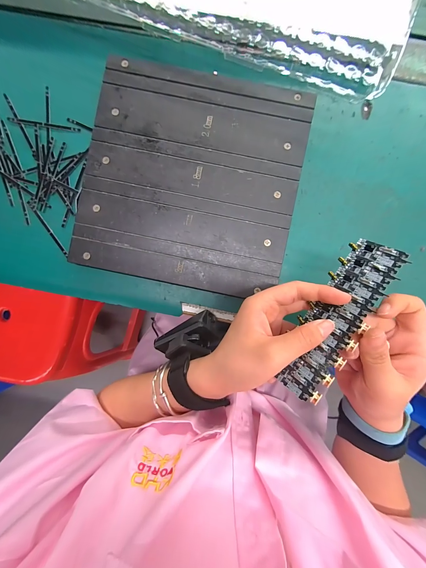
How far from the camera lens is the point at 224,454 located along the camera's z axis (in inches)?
7.61

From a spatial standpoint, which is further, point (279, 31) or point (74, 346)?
point (74, 346)

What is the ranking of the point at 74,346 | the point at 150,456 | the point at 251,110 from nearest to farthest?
the point at 150,456 → the point at 251,110 → the point at 74,346

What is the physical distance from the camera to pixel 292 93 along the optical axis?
236mm

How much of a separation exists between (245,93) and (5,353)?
68.7 cm

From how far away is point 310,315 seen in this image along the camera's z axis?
189 millimetres

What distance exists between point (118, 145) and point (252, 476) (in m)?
0.34

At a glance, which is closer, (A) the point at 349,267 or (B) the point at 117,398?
(A) the point at 349,267

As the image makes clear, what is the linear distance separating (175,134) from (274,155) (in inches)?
4.26

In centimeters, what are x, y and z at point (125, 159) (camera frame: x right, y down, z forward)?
(-9.5, -13.4, 23.9)

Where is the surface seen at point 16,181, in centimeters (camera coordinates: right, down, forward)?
(-22.3, -11.7, 25.2)

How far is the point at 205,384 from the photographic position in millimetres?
184

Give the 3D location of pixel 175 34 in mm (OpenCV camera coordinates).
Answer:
(-37, -246, 218)

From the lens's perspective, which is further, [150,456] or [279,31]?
[279,31]

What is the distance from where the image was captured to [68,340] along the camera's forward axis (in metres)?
0.52

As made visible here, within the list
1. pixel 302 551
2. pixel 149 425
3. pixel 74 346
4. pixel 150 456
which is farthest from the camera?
pixel 74 346

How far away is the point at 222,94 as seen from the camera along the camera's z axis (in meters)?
0.24

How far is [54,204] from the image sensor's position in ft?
0.83

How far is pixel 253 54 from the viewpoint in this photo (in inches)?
8.61

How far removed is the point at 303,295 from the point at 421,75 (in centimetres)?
29.4

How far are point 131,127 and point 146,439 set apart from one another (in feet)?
1.01

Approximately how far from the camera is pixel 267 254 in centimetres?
23.8

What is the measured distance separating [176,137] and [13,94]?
199 millimetres
